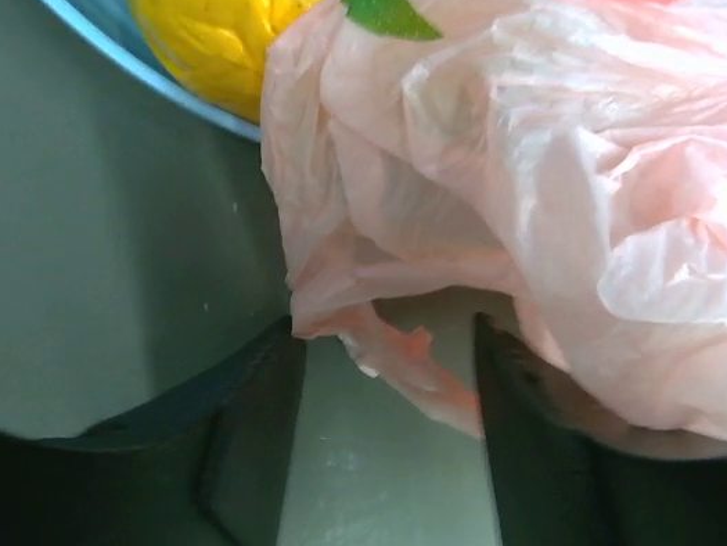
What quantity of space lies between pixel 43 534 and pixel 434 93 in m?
0.08

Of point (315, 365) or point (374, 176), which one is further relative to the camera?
point (315, 365)

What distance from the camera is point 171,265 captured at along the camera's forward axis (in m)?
0.14

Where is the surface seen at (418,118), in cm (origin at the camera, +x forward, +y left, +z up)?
(9.4, -1.0, 2.7)

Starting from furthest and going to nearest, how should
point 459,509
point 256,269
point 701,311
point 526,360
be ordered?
1. point 459,509
2. point 256,269
3. point 526,360
4. point 701,311

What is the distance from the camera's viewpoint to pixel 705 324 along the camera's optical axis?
8.4cm

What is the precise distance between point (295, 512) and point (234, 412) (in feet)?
0.27

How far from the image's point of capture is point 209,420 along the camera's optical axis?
0.08 meters

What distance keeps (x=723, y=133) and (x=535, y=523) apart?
0.08 metres

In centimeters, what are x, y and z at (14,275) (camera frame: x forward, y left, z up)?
(12.4, 7.9, 0.0)

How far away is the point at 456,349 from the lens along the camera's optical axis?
180mm

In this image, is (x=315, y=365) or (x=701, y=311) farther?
(x=315, y=365)

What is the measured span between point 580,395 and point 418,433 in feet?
0.29

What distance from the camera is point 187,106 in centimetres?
11.4

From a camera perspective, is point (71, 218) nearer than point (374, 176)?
No

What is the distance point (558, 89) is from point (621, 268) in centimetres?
3.2

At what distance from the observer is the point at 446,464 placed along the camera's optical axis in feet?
0.59

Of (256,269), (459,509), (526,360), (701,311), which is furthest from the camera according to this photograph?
(459,509)

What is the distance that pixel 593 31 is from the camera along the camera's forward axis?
93mm

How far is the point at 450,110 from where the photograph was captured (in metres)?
0.09

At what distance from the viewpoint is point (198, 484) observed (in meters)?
0.07

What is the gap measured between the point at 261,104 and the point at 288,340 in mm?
55

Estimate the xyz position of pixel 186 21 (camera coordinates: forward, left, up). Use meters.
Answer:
(0.093, 0.031, 0.043)
